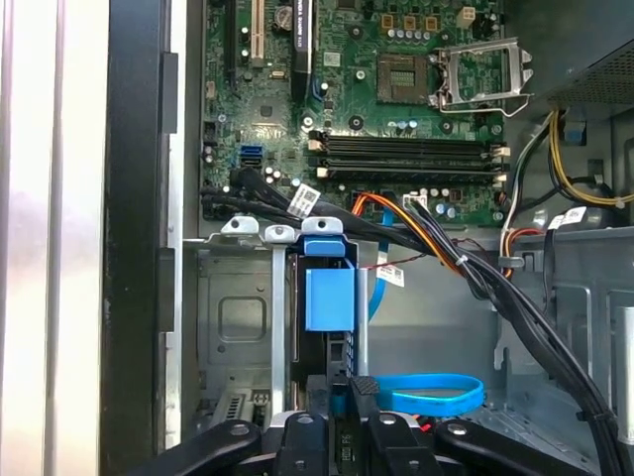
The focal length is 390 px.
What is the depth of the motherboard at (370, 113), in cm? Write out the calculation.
True span ≈ 24.1 cm
Edge pixels: (203, 113), (500, 113)
Span in pixels = 500 − 203 = 297 px
Depth = focal length × true span / span in pixels = 390 × 24.1 / 297 = 31.6 cm
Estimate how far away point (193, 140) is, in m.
0.270
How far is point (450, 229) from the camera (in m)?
0.325
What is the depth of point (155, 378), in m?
0.144
